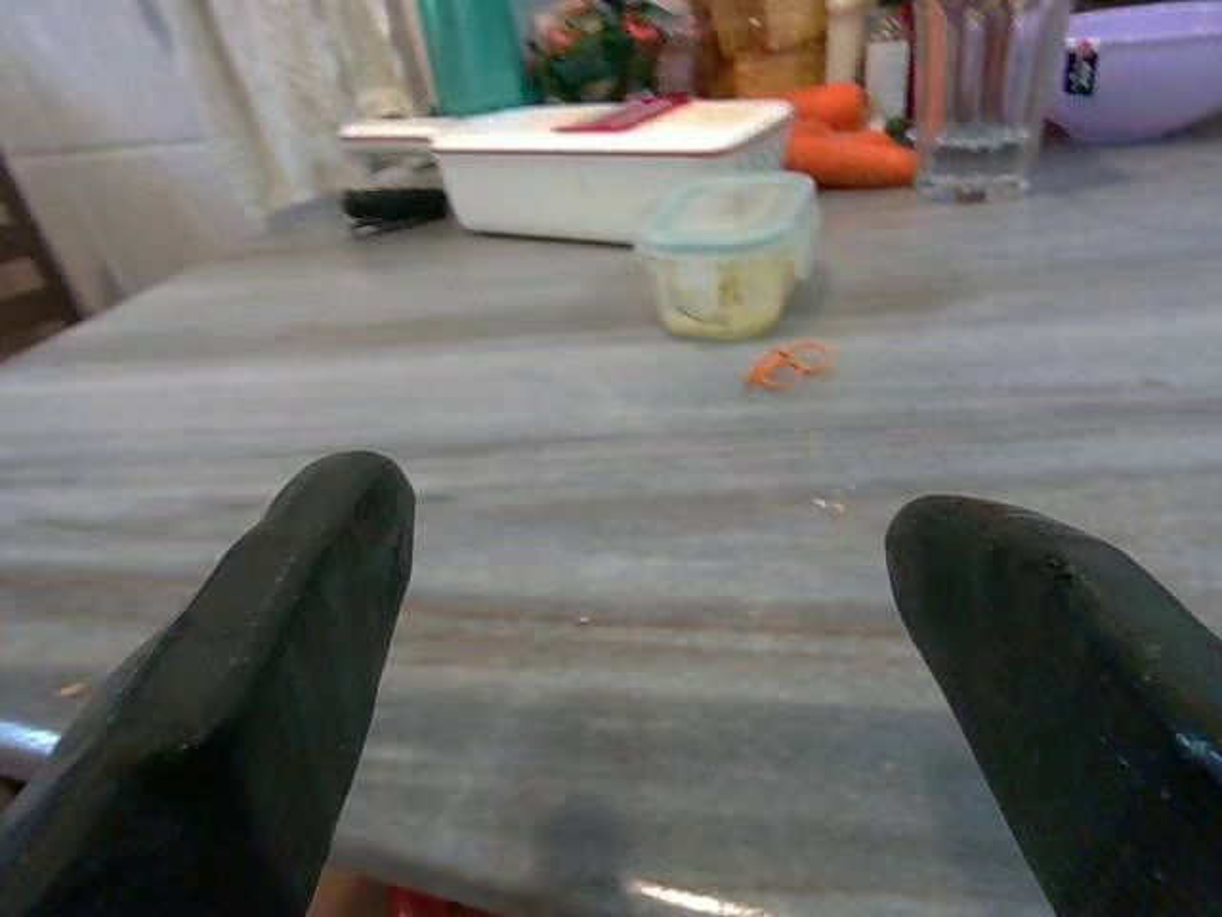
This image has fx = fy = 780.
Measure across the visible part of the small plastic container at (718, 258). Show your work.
Real span ≈ 6.8 cm
Opposite edges: (645, 264), (814, 251)
Span in the image = √((814 − 645)² + (264 − 251)²) = 169 px
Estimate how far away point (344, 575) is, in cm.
7.7
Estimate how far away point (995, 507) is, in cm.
8.9
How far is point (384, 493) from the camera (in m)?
0.091
